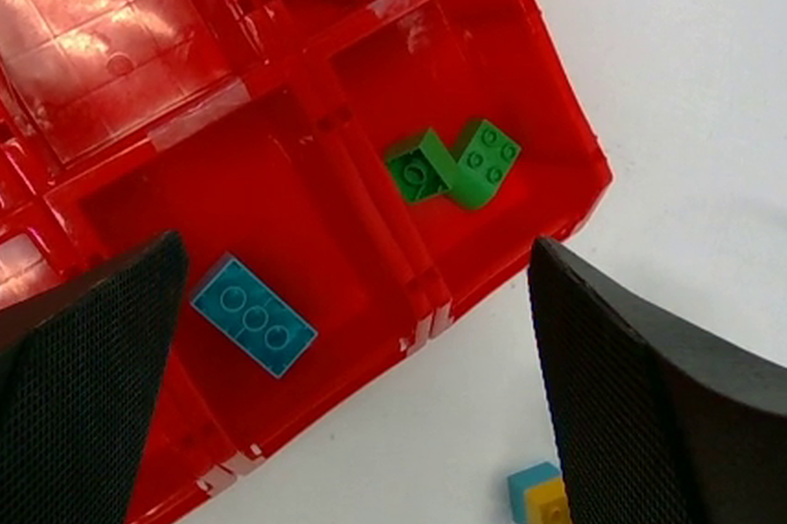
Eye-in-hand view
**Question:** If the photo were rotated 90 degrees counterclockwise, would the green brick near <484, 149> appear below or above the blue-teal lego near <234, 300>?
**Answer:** above

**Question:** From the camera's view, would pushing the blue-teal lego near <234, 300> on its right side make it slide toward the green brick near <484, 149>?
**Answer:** no

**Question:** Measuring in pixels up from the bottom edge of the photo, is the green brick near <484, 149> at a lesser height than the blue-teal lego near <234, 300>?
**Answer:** no

